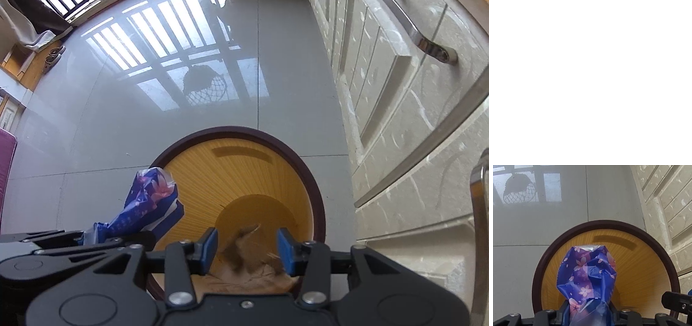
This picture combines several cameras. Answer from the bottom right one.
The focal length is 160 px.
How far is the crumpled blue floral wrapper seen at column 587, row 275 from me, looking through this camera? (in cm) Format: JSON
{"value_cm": 15.1}
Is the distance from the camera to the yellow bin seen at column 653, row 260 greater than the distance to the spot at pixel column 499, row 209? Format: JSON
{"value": false}
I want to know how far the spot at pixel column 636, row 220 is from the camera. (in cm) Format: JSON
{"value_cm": 61.8}
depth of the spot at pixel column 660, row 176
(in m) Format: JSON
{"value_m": 0.461}
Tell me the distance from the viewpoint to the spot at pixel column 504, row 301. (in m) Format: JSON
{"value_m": 0.429}
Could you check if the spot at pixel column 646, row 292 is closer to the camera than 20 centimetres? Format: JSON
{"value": false}
